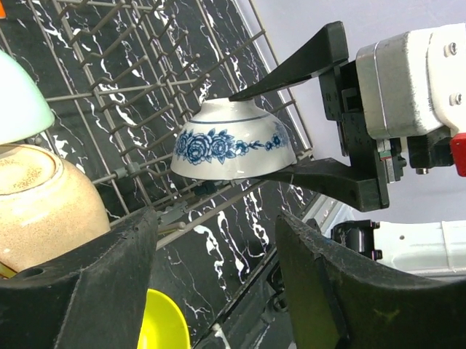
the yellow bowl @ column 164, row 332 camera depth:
0.321 m
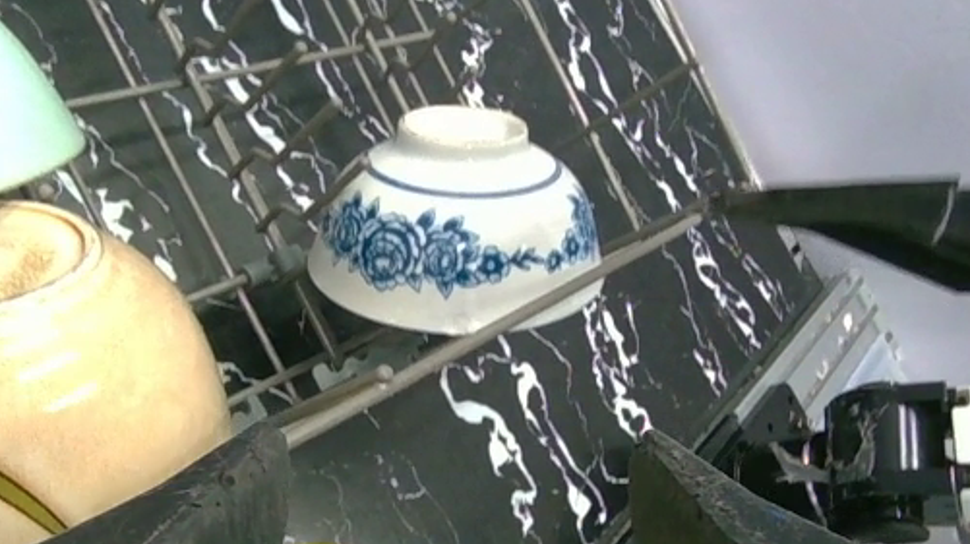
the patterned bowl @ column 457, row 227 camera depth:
0.285 m
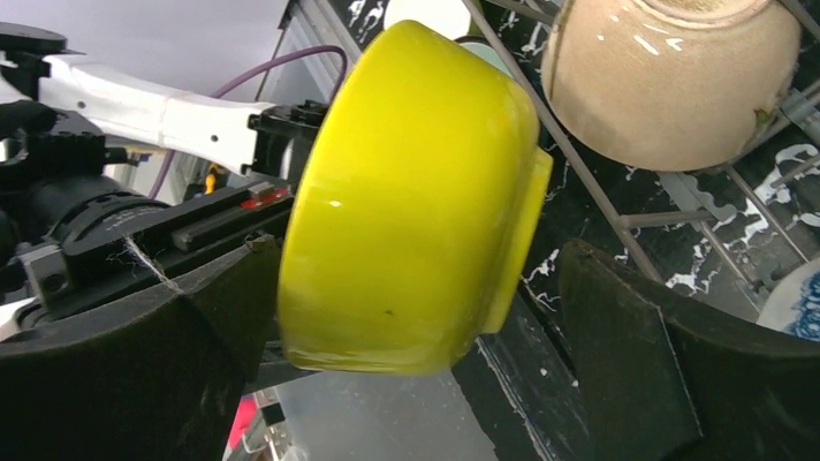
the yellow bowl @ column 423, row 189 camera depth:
0.112 m
